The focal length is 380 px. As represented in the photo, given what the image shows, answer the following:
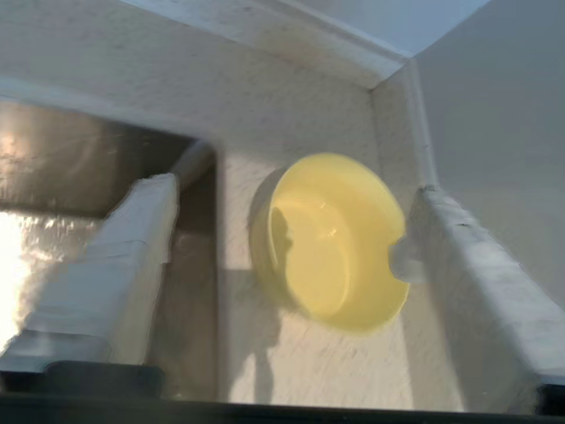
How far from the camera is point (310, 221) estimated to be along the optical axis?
1.024ft

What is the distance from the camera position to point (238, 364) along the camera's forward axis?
250 mm

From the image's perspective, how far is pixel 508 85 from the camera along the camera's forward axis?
30.4cm

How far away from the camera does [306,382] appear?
10.78 inches

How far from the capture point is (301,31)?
0.332 metres

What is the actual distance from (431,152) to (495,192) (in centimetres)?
6.5

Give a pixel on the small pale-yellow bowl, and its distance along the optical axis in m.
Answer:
(330,241), 0.316 m

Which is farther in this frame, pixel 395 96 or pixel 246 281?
pixel 395 96

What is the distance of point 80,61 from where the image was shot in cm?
25.0

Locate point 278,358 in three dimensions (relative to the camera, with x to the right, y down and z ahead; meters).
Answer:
(-0.003, 0.103, 0.267)

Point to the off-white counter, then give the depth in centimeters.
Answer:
(327, 353), 29.0 centimeters

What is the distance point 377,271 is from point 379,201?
5.6 cm

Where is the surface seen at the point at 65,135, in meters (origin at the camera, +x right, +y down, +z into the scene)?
(-0.159, -0.056, 0.267)

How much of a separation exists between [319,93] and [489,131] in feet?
0.493

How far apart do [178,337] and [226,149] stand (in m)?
0.164

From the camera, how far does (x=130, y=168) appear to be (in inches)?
12.73

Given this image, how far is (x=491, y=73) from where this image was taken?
0.314 metres
